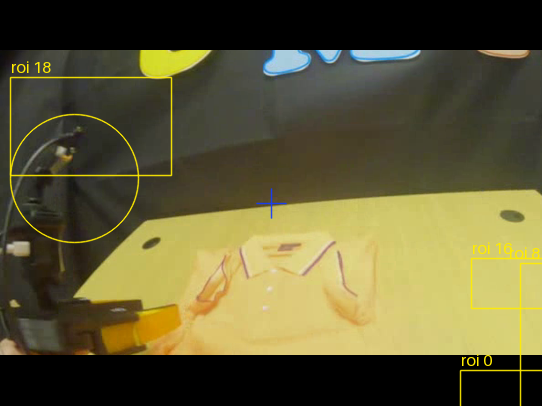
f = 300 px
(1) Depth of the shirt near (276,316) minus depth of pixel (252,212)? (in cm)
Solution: Around -36.3 centimetres
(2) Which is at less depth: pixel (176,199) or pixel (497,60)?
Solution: Pixel (497,60)
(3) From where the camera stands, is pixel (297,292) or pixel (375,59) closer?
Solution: Pixel (297,292)
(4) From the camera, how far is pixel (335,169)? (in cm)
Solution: Around 66.5 centimetres
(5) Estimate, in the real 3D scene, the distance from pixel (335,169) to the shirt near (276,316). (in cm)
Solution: Around 41.8 centimetres
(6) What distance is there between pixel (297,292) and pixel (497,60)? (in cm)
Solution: Around 69.1 centimetres
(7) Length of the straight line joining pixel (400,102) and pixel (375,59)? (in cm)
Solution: Around 12.8 centimetres
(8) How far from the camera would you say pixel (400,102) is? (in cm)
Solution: Around 56.4 centimetres
